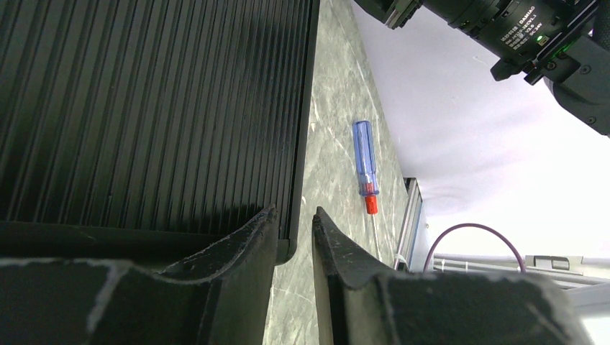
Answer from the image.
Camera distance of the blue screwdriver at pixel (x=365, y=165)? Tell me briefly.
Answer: It's about 0.397 metres away.
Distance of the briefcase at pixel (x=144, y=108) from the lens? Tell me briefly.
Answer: 0.118 metres from the camera.
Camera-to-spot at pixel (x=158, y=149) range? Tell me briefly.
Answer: Its depth is about 0.120 metres.
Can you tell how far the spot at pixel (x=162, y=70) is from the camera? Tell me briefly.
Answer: The depth is 0.125 metres.
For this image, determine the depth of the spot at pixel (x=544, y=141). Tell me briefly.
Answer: Around 0.486 metres.
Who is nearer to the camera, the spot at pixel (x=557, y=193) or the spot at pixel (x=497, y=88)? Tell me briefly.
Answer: Going with the spot at pixel (x=497, y=88).
